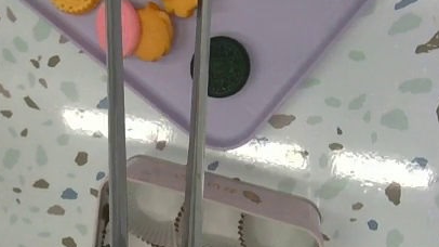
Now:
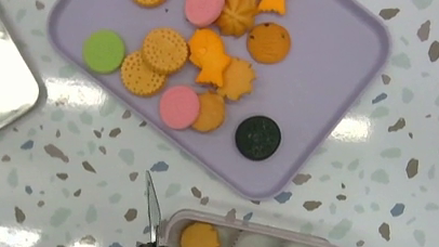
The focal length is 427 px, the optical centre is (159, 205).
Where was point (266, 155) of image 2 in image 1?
[231, 91]
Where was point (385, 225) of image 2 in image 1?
[395, 185]
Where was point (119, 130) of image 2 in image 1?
[58, 58]
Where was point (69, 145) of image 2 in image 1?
[8, 78]
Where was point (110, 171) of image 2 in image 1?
[54, 108]
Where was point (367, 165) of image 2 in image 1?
[377, 102]
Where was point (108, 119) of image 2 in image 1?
[44, 45]
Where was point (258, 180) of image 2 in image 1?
[224, 122]
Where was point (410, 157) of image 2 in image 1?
out of view
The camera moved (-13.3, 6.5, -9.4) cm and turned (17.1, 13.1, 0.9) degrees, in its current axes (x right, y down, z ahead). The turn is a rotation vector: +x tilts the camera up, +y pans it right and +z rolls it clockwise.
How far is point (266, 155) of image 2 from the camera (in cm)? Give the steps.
Match in image 1: (231, 91)
Lens distortion: small
With the camera's turn undone = (231, 91) rotated by (-17.1, -13.1, -0.9) degrees = (130, 222)
Parallax in x = 130 − 266 = -136 px
Pixels from centre = 130 − 159 = -29 px
Depth = (focal length × move right − pixels from centre × move ahead) ÷ parallax = (427 × (-13.3) − (-29) × (-9.4)) ÷ (-136) = (-5679.1 − 272.6) ÷ (-136) = -5951.7 ÷ (-136) = 43.8 cm
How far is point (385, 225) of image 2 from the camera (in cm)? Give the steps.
Match in image 1: (395, 185)
Lens distortion: small
With the camera's turn undone = (395, 185) rotated by (-17.1, -13.1, -0.9) degrees = (285, 308)
Parallax in x = 285 − 385 = -100 px
Pixels from centre = 285 − 159 = 126 px
Depth = (focal length × move right − pixels from centre × move ahead) ÷ parallax = (427 × (-13.3) − 126 × (-9.4)) ÷ (-100) = (-5679.1 − (-1184.4)) ÷ (-100) = -4494.7 ÷ (-100) = 44.9 cm
